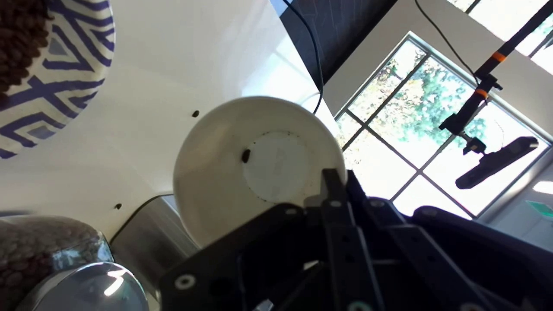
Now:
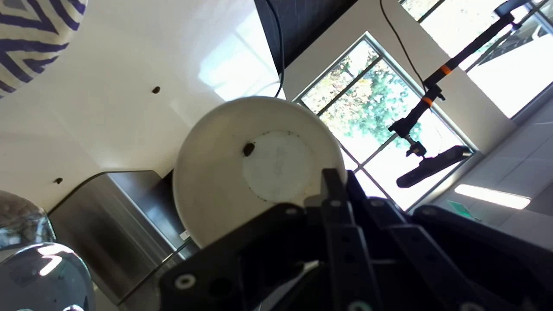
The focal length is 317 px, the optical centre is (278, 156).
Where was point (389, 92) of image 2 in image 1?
[443, 90]
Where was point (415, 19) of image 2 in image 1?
[463, 10]
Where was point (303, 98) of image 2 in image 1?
[350, 107]
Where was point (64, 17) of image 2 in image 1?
[97, 56]
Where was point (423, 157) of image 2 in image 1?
[483, 153]
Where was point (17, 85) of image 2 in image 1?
[66, 121]
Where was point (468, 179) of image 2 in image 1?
[547, 174]
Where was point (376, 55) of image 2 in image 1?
[423, 54]
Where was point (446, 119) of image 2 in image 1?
[513, 111]
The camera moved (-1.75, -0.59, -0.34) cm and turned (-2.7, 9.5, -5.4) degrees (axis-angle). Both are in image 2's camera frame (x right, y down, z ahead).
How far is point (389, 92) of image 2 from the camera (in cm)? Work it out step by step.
Match in image 1: (443, 90)
Lens distortion: small
With the camera's turn undone = (443, 90) rotated by (2.7, -9.5, 5.4) degrees = (388, 92)
Disparity in x = 388 − 389 = -1 px, too small to triangulate
Depth by eye ≈ 386.1 cm
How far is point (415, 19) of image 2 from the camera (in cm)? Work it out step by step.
Match in image 1: (463, 10)
Lens distortion: small
With the camera's turn undone = (463, 10) rotated by (2.7, -9.5, 5.4) degrees = (414, 19)
Disparity in x = 414 − 415 = -1 px, too small to triangulate
Depth by eye ≈ 356.0 cm
